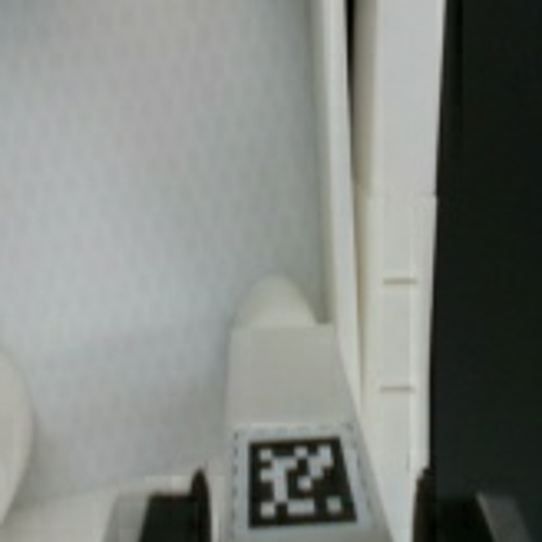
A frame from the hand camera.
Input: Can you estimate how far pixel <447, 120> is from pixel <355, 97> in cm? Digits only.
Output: 4.5
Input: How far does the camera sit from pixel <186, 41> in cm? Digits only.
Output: 17.3
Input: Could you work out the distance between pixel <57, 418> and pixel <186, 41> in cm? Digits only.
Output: 8.7
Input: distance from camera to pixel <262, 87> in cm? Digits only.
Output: 17.7
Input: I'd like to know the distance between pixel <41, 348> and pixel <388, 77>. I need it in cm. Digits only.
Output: 12.7
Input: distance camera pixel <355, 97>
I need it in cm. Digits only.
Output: 16.1
